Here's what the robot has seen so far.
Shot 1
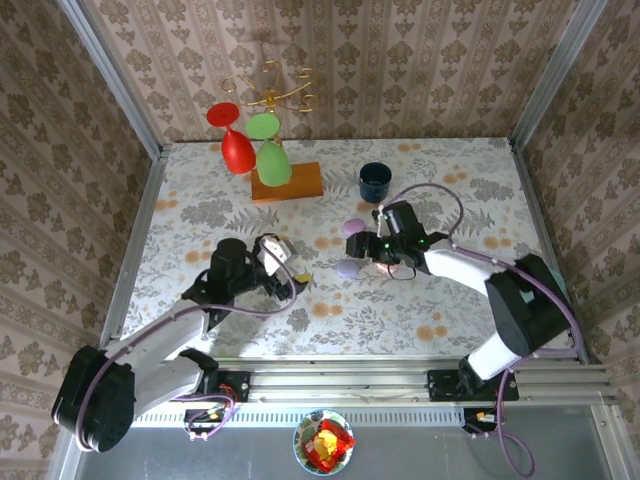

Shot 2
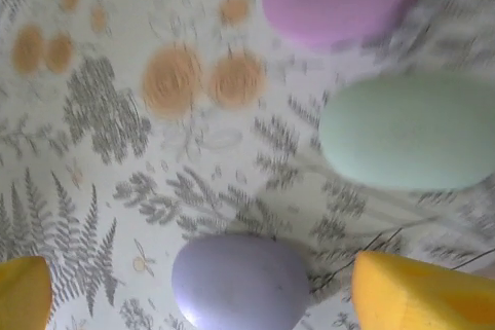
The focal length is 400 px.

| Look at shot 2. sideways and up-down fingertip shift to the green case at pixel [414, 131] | right by 72 mm and up by 13 mm |
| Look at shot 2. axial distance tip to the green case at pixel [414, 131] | 49 mm |
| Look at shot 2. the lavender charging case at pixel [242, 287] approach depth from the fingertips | 47 mm |
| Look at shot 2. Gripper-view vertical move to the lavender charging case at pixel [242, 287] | down |
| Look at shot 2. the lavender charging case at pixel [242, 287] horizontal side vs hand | right |
